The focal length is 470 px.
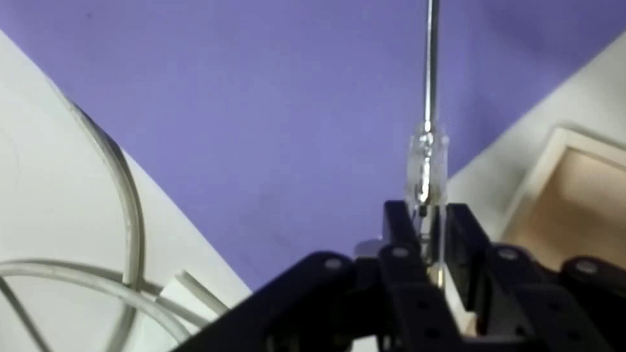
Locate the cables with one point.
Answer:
(133, 218)

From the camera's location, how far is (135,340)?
0.315 m

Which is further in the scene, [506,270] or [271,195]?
[271,195]

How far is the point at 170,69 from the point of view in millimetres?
284

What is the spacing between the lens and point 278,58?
265mm

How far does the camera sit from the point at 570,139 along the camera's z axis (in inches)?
8.51

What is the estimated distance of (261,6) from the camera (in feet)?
0.864

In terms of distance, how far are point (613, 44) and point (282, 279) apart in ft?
0.658

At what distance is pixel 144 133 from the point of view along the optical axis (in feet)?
0.968

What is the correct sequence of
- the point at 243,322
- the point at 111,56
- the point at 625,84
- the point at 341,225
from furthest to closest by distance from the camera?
the point at 111,56 > the point at 341,225 > the point at 625,84 > the point at 243,322

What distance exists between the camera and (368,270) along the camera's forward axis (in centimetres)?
12.7

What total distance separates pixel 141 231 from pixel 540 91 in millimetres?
248

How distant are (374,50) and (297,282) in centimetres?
16.8

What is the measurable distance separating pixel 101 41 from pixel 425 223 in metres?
0.230

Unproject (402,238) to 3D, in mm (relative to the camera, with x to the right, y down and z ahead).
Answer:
(27, 19, 138)

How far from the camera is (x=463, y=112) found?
0.239m

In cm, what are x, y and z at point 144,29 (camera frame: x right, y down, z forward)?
(-9.8, -8.6, 28.5)

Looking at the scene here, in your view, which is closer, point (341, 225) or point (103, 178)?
point (341, 225)
